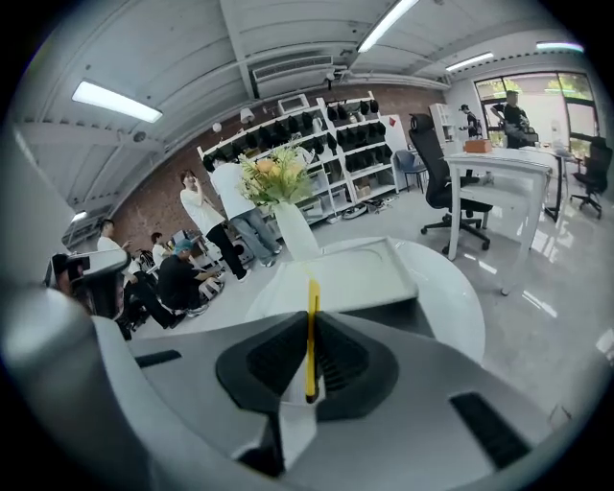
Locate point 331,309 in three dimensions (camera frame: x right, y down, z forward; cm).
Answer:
(2.9, 9.5, 19.0)

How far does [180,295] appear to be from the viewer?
4.540ft

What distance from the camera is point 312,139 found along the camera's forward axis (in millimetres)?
1942

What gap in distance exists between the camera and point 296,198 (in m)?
0.322

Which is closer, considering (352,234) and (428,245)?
(428,245)

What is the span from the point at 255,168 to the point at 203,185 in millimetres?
3111

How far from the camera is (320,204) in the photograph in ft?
7.569

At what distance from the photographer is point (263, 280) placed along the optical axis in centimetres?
172.2

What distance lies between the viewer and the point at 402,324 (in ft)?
0.520

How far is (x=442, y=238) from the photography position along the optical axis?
1130 mm

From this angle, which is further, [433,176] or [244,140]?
[244,140]

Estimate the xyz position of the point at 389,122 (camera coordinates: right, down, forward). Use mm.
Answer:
(1447, -2210, 1994)

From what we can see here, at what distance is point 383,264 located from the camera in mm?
220

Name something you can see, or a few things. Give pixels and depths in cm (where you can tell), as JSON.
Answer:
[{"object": "box lid", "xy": [350, 273], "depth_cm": 23.5}, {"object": "knife", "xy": [312, 326]}]

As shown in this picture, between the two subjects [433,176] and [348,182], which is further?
[348,182]

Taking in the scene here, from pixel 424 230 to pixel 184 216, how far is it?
412.3 centimetres

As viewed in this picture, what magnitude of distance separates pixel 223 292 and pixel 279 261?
94.2cm

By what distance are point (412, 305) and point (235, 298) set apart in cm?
186.8
